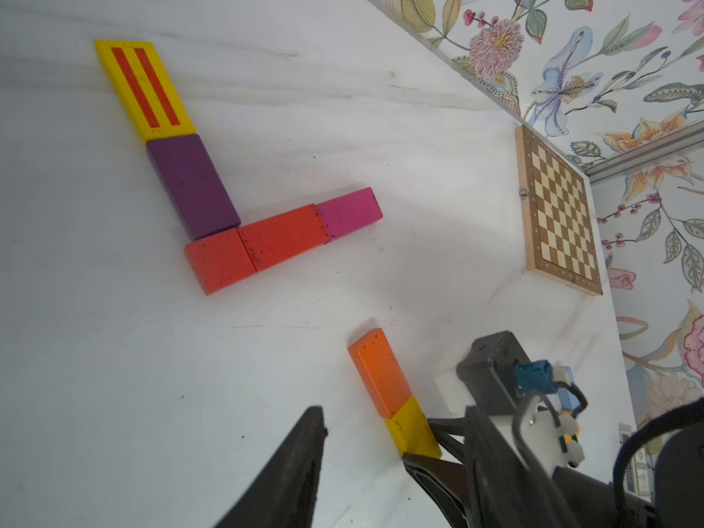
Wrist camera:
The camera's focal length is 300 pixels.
Determine the displacement, expressed in the gripper frame, that brings the fingertips to the purple block @ 180,158. (Unit: metres) left 0.131, up 0.057, forward 0.124
Determine the displacement, expressed in the gripper frame, that brings the fingertips to the yellow block @ 133,67. (Unit: metres) left 0.156, up 0.103, forward 0.142
So is the orange block @ 371,353 left of the fingers, or right of them? left
How far away along the pointing direction is the orange block @ 371,353 from the gripper fingertips? (Unit: metres) Digits only. 0.112
